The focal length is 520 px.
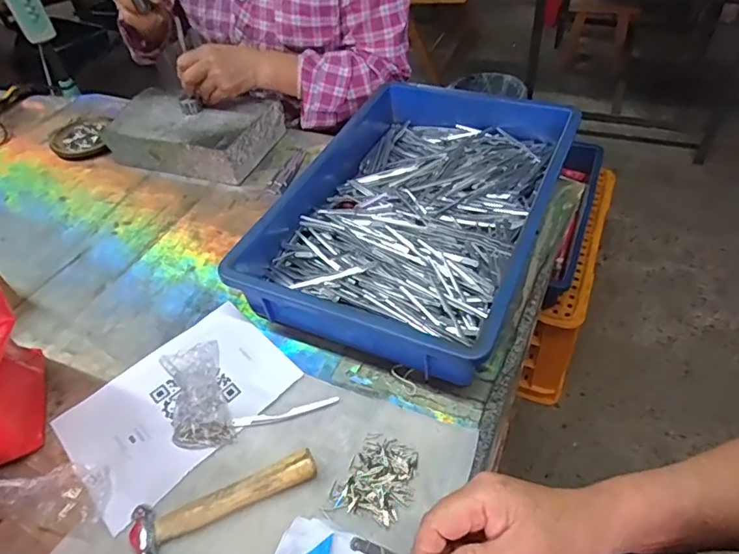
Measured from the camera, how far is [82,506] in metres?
0.441

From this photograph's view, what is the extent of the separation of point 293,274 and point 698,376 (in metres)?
0.895

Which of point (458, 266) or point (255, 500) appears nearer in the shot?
point (255, 500)

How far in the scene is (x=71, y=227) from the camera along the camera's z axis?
2.330 feet

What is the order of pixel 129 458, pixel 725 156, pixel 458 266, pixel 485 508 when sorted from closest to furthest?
pixel 485 508 → pixel 129 458 → pixel 458 266 → pixel 725 156

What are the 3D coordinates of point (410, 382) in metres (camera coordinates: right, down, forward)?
(0.039, 0.102, 0.506)

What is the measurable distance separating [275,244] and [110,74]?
1.713 metres

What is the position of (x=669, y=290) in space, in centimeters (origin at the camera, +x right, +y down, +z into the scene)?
(67.9, 3.2, 118.3)

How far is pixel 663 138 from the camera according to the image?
148.9 centimetres

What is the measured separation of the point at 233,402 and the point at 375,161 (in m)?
0.386

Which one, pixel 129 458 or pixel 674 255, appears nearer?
pixel 129 458

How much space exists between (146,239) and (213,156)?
0.148m

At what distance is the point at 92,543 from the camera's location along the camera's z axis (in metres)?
0.433

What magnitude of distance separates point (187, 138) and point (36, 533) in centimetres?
50.6

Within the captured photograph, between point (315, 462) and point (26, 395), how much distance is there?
282 millimetres

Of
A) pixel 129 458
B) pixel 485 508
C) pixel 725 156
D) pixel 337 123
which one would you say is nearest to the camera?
pixel 485 508

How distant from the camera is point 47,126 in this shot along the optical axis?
2.918 ft

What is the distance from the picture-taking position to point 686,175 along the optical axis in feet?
4.677

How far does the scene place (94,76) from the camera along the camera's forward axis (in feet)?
6.283

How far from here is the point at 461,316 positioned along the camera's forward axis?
1.717ft

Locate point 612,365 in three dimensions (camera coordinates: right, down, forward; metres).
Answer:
(0.502, 0.182, 1.078)

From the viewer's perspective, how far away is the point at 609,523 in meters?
0.289

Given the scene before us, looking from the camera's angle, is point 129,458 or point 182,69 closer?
point 129,458
